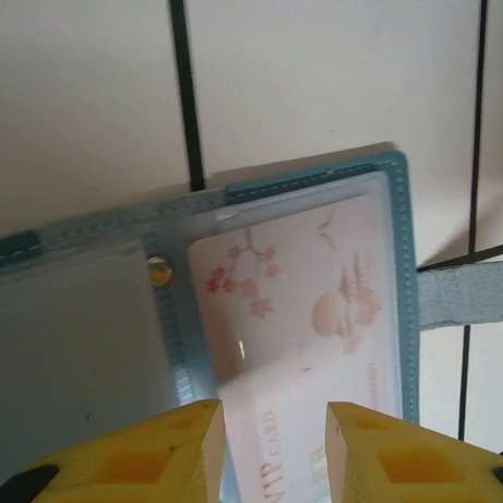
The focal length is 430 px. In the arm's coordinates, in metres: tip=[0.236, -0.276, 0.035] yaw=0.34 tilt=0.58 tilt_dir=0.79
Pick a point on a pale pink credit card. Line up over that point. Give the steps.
Pale pink credit card: pixel (296, 291)
Where the gripper would land: (239, 388)
Error right in the picture: about 0.017 m
Error up in the picture: about 0.023 m
Picture right, in the arm's axes = (cos(yaw), sin(yaw)) = (cos(0.34), sin(0.34)) = (0.943, 0.333)
Picture up, in the arm's axes = (-sin(yaw), cos(yaw)) = (-0.333, 0.943)
Move = error right * picture right + error up * picture up = 0.017 * (0.943, 0.333) + 0.023 * (-0.333, 0.943) = (0.008, 0.027) m
Target = tip + move = (0.236, -0.276) + (0.008, 0.027) = (0.244, -0.249) m
Length of the move = sqrt(0.008^2 + 0.027^2) = 0.028 m
Lined up before the move (within 0.02 m)? 0.028 >= 0.02, so no
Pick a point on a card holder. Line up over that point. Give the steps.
Card holder: pixel (72, 327)
Where the gripper would land: (239, 388)
Error right in the picture: about -0.036 m
Error up in the picture: about 0.019 m
Picture right, in the arm's axes = (cos(yaw), sin(yaw)) = (cos(0.34), sin(0.34)) = (0.943, 0.333)
Picture up, in the arm's axes = (-sin(yaw), cos(yaw)) = (-0.333, 0.943)
Move = error right * picture right + error up * picture up = -0.036 * (0.943, 0.333) + 0.019 * (-0.333, 0.943) = (-0.040, 0.006) m
Target = tip + move = (0.236, -0.276) + (-0.040, 0.006) = (0.196, -0.270) m
Length of the move = sqrt((-0.040)^2 + 0.006^2) = 0.040 m
Lined up before the move (within 0.02 m)? 0.040 >= 0.02, so no
